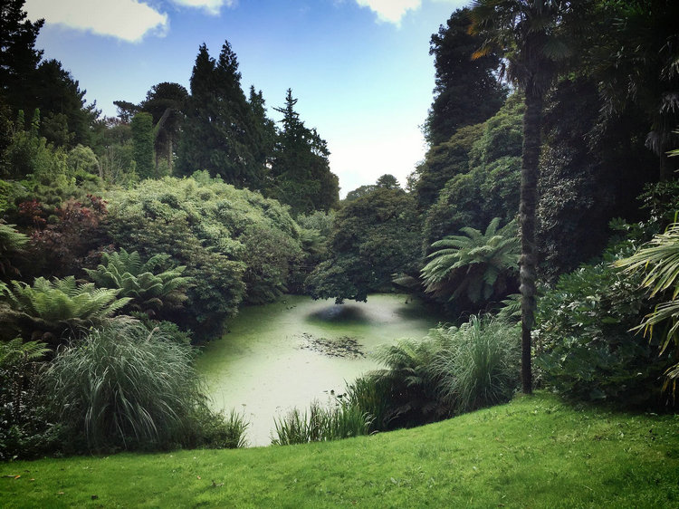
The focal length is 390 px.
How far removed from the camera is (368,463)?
4023mm

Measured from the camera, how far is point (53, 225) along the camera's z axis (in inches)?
341

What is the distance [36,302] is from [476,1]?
7915mm

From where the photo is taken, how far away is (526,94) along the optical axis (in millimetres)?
5656

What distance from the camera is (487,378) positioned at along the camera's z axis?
589 cm

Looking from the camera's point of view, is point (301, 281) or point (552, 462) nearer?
point (552, 462)

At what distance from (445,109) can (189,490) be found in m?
19.3

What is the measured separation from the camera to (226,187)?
16.1 meters

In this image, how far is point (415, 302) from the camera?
14.0 metres

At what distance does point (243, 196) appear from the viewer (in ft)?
53.5

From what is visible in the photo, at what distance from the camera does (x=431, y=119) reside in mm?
20062

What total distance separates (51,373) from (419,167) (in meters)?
14.1

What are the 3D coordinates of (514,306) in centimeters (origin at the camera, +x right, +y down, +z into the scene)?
(356, 106, 797)

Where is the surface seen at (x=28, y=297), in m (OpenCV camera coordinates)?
(-4.96, 0.69, 6.25)

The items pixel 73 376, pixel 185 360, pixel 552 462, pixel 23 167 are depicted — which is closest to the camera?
pixel 552 462

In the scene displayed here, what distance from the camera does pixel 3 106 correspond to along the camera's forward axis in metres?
7.85

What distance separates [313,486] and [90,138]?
81.2 ft

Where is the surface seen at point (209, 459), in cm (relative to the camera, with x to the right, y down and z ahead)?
(-144, 228, 435)

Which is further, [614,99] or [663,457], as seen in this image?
[614,99]

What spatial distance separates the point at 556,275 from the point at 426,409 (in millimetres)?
4223

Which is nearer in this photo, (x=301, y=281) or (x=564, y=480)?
(x=564, y=480)

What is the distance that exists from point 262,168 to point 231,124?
318 centimetres

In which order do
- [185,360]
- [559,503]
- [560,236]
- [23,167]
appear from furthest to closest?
[23,167] > [560,236] > [185,360] > [559,503]
